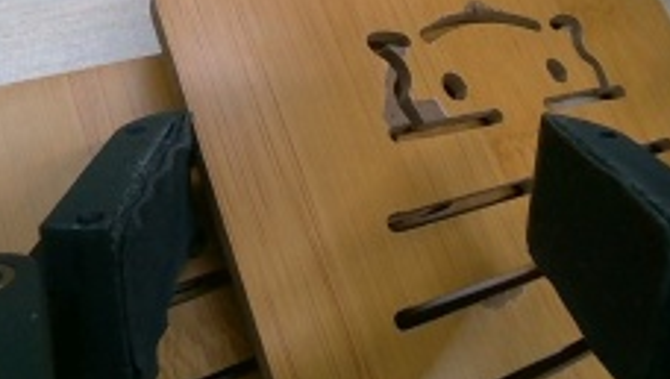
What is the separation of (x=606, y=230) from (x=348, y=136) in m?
0.039

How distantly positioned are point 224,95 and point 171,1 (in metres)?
0.018

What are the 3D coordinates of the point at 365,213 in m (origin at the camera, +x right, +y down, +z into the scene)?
(0.004, 0.003, 0.096)

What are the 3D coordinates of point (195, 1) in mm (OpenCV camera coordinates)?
(-22, -30, 97)

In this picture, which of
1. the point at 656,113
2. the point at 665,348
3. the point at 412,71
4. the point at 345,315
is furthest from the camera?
the point at 656,113

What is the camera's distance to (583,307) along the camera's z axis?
0.269 feet

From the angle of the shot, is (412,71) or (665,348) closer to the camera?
(665,348)

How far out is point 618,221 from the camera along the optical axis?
7.4cm

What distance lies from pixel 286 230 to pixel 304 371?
0.74 inches

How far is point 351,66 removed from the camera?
4.10 inches

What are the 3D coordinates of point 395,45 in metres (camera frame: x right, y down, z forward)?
(0.011, -0.026, 0.112)

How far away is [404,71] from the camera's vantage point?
0.109 m

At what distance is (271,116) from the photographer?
95mm

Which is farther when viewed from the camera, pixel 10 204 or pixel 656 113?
pixel 656 113

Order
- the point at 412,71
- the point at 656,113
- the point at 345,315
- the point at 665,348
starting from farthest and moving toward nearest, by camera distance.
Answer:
the point at 656,113 → the point at 412,71 → the point at 345,315 → the point at 665,348

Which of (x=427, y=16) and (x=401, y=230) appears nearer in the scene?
(x=401, y=230)

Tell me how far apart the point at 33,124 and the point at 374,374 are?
70mm

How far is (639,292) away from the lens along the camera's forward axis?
7.1 centimetres

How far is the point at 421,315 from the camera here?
0.095m

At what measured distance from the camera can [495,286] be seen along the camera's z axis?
101mm

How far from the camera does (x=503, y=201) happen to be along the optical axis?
0.108 meters

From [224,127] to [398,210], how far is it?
0.029 metres

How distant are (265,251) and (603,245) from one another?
0.043 meters
